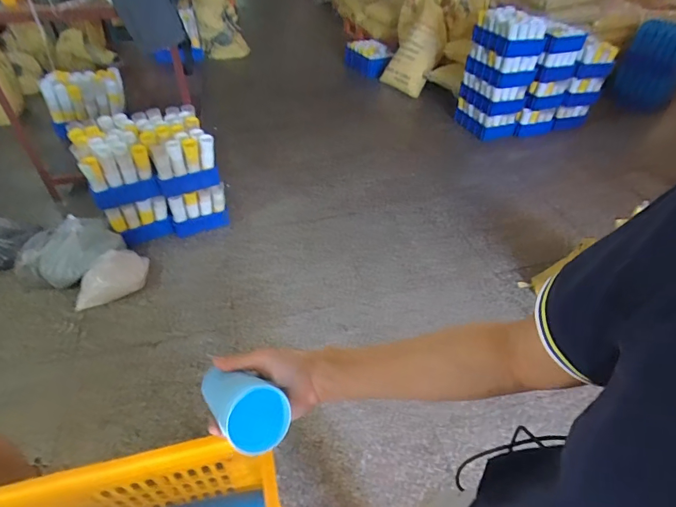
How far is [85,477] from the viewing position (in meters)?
0.547

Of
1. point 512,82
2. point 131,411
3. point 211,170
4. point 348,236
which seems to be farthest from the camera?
point 512,82

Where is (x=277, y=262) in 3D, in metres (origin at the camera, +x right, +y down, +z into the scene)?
(-0.269, 0.040, 1.819)

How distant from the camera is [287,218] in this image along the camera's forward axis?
202.1 cm

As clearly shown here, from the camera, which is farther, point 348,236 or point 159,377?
point 348,236

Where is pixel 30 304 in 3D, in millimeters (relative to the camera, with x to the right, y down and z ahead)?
(-1171, 195, 1558)

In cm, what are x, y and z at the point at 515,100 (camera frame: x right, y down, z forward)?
(103.1, -88.7, 238.0)

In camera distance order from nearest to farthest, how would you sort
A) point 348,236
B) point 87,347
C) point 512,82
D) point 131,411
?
1. point 131,411
2. point 87,347
3. point 348,236
4. point 512,82

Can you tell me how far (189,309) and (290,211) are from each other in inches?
27.50

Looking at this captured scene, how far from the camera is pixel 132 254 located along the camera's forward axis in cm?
170.6

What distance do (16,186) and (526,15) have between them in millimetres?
2680

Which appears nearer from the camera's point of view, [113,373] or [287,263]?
[113,373]

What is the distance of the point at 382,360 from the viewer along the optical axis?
43.3cm

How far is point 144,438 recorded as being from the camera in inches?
49.86

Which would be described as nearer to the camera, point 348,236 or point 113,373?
point 113,373

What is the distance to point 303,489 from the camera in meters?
1.196

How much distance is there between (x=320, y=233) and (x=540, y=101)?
1543 millimetres

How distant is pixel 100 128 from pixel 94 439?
1.189 meters

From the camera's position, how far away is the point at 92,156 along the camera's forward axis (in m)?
1.564

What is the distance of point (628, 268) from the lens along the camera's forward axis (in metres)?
0.252

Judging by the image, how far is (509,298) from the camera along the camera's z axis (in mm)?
1695

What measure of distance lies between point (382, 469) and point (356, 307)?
2.005ft

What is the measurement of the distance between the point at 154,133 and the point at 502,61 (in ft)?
5.877
